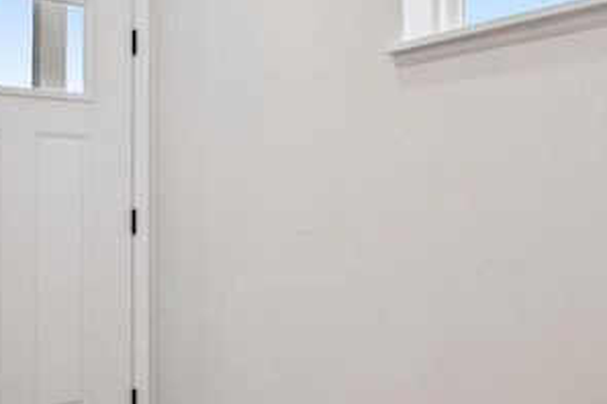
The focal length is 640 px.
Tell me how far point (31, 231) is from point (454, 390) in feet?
5.70

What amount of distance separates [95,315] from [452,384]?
165 cm

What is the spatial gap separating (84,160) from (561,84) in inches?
76.2

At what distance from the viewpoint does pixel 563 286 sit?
1309 mm

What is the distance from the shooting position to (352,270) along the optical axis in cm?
181

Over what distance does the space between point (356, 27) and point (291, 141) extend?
0.43 meters

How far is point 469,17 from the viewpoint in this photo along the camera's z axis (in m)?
1.69

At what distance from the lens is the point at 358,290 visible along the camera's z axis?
5.89 ft

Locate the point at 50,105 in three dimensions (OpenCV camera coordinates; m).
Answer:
(-1.00, -0.38, 2.52)

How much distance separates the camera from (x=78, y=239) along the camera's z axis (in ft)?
8.54

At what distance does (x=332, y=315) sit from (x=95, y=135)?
135 cm

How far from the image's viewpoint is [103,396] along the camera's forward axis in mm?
2677

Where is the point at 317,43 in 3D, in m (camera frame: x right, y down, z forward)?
(0.04, -0.48, 1.92)

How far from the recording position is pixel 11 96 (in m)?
2.43

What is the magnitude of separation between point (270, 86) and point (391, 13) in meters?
0.57

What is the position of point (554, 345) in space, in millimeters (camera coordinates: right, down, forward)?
(523, 299, 1328)

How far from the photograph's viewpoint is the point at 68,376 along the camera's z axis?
2586 millimetres

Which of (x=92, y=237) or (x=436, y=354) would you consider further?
(x=92, y=237)

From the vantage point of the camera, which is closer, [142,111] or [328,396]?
[328,396]

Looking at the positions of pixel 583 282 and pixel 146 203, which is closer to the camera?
pixel 583 282

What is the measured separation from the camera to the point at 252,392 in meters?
2.23

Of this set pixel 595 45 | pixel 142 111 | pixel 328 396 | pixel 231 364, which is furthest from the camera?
pixel 142 111

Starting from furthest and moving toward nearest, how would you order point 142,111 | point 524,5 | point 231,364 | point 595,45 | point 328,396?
point 142,111 → point 231,364 → point 328,396 → point 524,5 → point 595,45
